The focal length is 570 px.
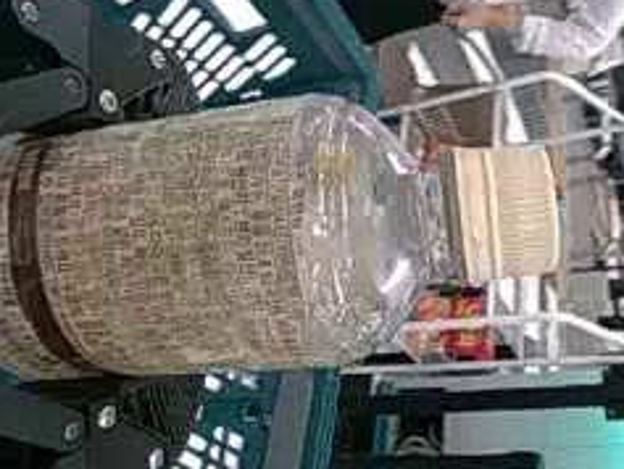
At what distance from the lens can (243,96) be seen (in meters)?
0.577

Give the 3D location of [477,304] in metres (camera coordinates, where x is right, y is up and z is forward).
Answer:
(0.408, -0.172, 1.357)

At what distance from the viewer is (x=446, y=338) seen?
1.369 metres

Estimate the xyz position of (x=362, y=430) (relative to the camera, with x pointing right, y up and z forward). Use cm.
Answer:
(19.4, -74.6, 214.7)

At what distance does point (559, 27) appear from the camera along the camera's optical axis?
52.05 inches

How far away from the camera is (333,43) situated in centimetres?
48.0

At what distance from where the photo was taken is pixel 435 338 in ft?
4.507

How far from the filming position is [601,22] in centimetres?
124.4

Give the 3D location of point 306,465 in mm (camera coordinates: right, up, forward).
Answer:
(-2, -143, 356)

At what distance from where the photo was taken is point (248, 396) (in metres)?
0.419

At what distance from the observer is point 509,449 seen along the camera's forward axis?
6.212 feet

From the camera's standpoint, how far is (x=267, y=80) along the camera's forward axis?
54.8 cm
